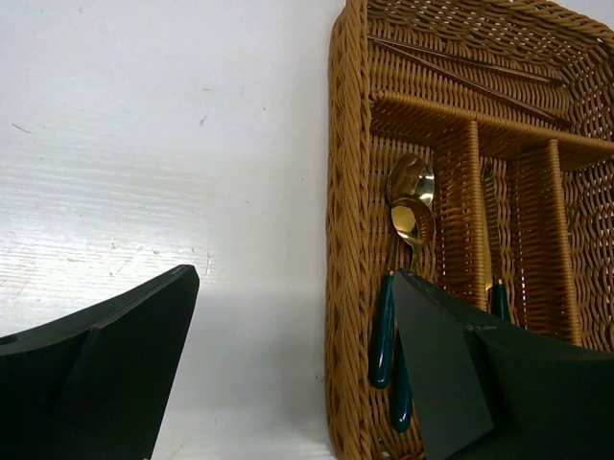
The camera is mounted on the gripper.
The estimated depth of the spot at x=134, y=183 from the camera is twenty-six centimetres.
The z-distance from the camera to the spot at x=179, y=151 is twenty-seven centimetres.
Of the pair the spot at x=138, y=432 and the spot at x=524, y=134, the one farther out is the spot at x=524, y=134.
